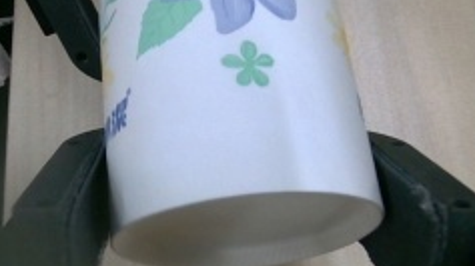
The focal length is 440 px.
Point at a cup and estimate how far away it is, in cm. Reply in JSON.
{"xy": [243, 185], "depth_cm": 6.0}
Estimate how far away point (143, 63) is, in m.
0.069
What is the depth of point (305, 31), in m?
0.069
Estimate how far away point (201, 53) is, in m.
0.065
